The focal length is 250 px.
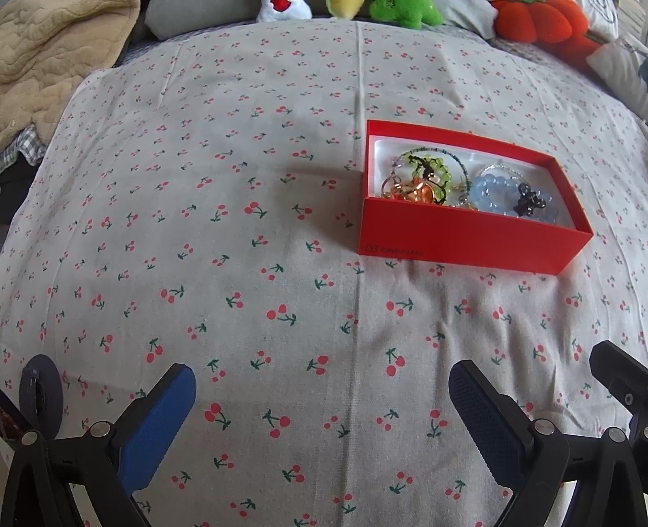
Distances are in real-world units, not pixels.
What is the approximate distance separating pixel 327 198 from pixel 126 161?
255mm

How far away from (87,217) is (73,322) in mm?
122

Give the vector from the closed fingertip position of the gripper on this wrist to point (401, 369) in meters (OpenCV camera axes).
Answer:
(0.047, 0.023, 0.039)

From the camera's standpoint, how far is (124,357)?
0.172m

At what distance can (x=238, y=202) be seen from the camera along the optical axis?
0.229 metres

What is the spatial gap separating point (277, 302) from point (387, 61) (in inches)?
14.64

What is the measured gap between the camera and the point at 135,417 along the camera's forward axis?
67 mm

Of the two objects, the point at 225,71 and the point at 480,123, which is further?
the point at 225,71

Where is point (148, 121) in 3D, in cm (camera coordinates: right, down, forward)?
(-24.6, -21.2, 32.5)

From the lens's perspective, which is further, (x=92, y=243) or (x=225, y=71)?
(x=225, y=71)

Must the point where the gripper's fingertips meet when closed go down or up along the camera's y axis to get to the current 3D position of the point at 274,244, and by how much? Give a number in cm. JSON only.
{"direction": "up", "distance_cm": 5.5}

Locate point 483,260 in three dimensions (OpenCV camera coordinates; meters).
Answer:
(0.116, -0.009, 0.196)

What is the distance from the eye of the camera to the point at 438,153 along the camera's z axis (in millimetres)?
211

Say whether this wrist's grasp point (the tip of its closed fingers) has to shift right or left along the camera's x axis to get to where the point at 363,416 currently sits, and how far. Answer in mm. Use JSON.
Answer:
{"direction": "right", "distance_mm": 23}

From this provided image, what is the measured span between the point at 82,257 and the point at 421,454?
322 mm

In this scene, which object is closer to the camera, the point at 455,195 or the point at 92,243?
the point at 455,195

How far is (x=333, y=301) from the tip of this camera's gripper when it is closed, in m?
0.063

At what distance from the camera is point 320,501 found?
12.6 centimetres

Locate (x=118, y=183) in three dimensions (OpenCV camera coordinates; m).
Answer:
(-0.228, -0.098, 0.261)

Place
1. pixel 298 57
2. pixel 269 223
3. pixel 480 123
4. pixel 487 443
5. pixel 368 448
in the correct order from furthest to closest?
pixel 298 57 > pixel 480 123 > pixel 269 223 > pixel 368 448 > pixel 487 443

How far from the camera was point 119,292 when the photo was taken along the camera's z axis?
0.197 metres

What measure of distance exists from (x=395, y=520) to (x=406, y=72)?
471 millimetres

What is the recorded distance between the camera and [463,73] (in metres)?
0.329

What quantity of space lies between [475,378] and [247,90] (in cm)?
39.3

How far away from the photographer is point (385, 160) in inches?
8.32

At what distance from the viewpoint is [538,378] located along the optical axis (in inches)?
6.15

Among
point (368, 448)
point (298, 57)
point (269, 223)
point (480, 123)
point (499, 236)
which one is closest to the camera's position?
point (368, 448)
